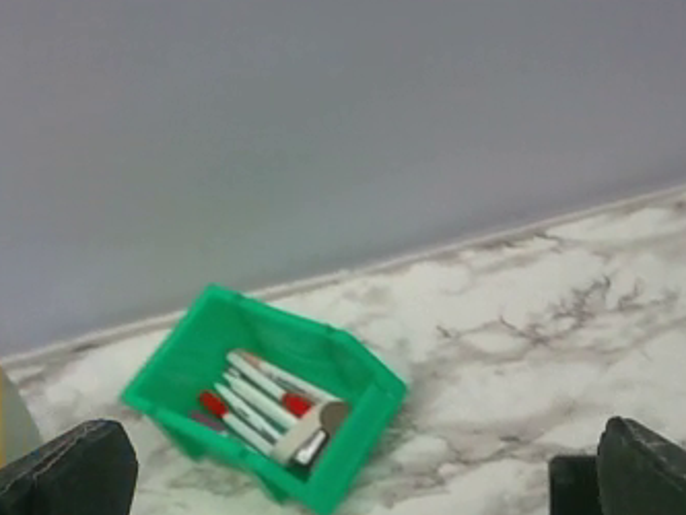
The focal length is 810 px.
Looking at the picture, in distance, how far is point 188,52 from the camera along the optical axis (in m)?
0.587

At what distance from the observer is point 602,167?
0.704m

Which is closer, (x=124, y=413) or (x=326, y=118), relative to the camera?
(x=326, y=118)

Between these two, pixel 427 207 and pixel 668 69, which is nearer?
pixel 668 69

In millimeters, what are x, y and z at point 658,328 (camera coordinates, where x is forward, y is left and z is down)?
(622, -249, 56)

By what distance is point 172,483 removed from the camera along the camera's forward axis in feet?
2.116

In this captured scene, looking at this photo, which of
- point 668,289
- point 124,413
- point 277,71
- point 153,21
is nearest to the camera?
point 153,21

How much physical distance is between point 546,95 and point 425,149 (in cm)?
10.5

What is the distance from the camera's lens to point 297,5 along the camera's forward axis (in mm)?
569

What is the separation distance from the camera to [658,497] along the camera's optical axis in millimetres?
110

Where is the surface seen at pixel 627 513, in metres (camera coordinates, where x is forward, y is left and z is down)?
(0.125, -0.046, 0.042)

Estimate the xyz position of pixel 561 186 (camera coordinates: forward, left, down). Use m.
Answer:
(0.715, -0.194, -0.062)

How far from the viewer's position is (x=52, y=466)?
4.65 inches

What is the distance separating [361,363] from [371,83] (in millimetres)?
210

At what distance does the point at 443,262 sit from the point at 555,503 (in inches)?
16.38

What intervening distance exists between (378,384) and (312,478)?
0.287 feet

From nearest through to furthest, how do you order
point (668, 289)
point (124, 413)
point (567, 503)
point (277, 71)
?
point (567, 503), point (277, 71), point (668, 289), point (124, 413)

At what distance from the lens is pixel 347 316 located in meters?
0.713

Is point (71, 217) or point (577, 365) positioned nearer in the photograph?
point (577, 365)

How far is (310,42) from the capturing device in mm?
591

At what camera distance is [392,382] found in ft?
1.989

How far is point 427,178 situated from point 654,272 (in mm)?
205

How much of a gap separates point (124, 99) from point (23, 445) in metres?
0.272
